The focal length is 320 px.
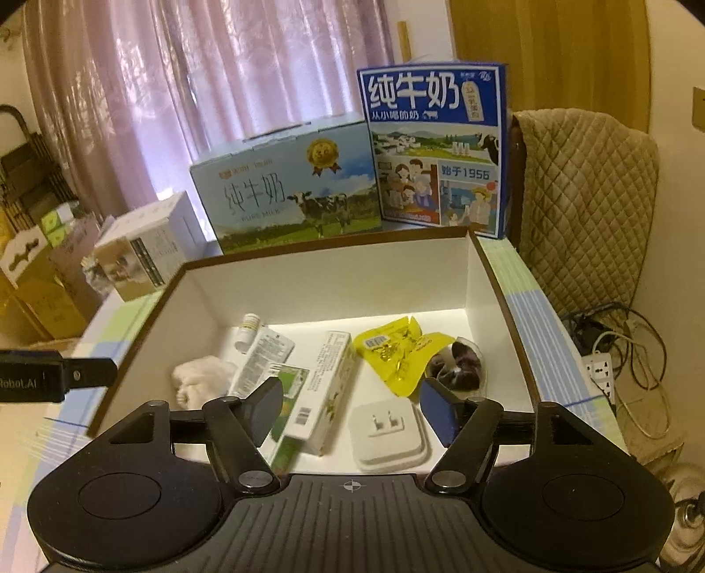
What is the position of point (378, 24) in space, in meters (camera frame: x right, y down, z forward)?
(0.101, -1.080, 0.927)

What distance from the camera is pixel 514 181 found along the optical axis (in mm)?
517

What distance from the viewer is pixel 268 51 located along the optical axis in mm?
1028

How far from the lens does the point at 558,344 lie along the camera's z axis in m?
0.33

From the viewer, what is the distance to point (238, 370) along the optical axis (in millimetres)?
343

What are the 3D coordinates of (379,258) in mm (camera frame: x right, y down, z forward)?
(29, -51, 354)

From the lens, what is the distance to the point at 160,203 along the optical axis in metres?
0.54

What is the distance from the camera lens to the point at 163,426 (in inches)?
2.79

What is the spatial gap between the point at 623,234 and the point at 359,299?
0.66 meters

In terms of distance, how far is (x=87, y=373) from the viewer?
0.14 m

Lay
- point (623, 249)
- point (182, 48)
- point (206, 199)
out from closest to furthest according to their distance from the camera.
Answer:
point (206, 199) → point (623, 249) → point (182, 48)

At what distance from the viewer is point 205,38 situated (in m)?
0.93

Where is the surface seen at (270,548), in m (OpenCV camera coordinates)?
(-0.012, 0.037, 0.039)

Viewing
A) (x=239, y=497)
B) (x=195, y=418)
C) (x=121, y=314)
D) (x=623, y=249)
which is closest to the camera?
(x=239, y=497)

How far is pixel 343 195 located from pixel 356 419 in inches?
13.59

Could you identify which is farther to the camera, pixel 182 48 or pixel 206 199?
pixel 182 48

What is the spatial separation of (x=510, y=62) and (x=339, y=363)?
22.81 inches

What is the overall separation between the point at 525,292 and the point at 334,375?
275mm

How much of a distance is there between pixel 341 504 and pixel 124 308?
0.66m

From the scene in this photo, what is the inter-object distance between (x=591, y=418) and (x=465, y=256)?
0.22 metres

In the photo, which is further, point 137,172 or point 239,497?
point 137,172

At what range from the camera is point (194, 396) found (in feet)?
0.99

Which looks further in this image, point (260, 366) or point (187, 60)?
point (187, 60)
